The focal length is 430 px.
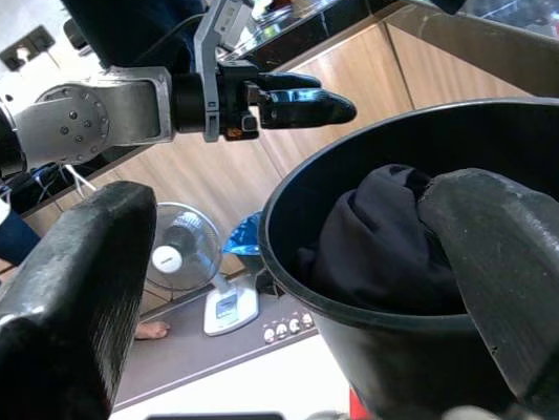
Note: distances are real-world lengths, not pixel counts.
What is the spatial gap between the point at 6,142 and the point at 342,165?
0.307 meters

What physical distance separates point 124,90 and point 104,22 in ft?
0.390

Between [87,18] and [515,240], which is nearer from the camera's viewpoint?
[515,240]

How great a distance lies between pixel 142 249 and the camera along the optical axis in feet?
0.272

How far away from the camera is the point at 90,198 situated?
0.079m

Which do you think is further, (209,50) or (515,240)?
(209,50)

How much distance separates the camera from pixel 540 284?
0.065m

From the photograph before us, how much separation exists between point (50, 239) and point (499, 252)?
0.076 m

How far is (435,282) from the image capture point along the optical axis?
305mm

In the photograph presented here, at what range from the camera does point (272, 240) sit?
35.9 cm

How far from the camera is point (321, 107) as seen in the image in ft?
1.255

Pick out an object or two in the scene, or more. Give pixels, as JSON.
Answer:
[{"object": "small fan", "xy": [178, 268]}]

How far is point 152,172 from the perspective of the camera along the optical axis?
56.14 inches

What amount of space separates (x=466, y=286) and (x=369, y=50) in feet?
4.034

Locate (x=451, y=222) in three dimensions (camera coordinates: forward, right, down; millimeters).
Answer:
(90, 36, 3)

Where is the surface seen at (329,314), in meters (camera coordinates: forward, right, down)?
(0.272, 0.032, 0.068)

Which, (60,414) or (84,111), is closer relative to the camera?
(60,414)

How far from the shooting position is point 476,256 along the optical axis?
0.265ft
